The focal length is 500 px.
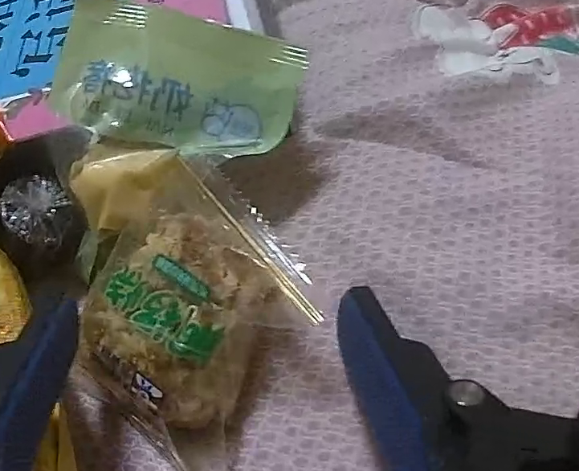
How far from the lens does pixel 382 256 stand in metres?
0.142

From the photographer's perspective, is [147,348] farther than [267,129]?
No

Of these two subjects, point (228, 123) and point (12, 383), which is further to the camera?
point (228, 123)

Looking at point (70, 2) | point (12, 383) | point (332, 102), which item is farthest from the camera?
point (70, 2)

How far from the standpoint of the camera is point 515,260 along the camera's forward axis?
13.7 centimetres

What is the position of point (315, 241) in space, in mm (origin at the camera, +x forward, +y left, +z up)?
(150, -8, -2)

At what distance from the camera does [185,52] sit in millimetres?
140

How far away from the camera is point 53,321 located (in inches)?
3.79

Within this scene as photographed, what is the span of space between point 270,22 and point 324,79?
0.031m

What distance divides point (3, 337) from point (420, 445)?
0.354 ft

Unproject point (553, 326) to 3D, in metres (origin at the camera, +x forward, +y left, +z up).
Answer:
(0.126, -0.077, -0.028)

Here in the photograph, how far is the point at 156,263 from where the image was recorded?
119 mm

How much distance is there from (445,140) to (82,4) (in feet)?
0.421

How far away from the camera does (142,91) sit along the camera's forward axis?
0.139m

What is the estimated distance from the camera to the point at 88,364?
12.2 cm

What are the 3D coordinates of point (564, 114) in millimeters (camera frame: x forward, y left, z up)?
(161, -105, 41)

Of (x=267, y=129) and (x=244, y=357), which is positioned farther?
(x=267, y=129)

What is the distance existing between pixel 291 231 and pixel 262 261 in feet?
0.121

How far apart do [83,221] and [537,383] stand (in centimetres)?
14.7

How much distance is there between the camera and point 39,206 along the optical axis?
5.62 inches

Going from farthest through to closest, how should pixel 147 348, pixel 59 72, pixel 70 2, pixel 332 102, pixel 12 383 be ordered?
pixel 70 2, pixel 332 102, pixel 59 72, pixel 147 348, pixel 12 383

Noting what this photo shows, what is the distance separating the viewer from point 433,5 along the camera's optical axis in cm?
21.7

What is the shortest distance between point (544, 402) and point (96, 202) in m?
0.140
